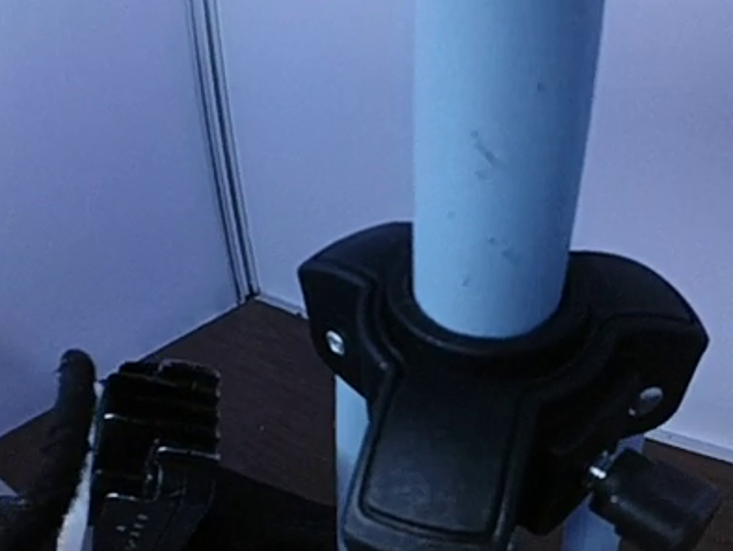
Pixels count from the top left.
Input: Between the black collar located at column 495, row 365 and pixel column 224, row 149, what's the distance, in inches?
Output: 32.9
Input: Estimate depth: pixel column 224, row 149. I need it in inches.
Output: 33.7
Input: Is pixel column 685, row 404 located more distant from the camera compared to pixel column 315, row 373?
Output: No.
Input: depth check: pixel column 142, row 101 vs the black collar located at column 495, row 365, which is farther
Output: pixel column 142, row 101
Input: I wonder if pixel column 689, row 211 is further away from the camera than pixel column 138, row 263.
Output: No.
Input: Find the depth of pixel column 265, row 170. I need it in inches.
Output: 32.7
Input: Straight-line distance, pixel column 315, row 373 to pixel column 689, row 211, in inches?
Output: 17.4
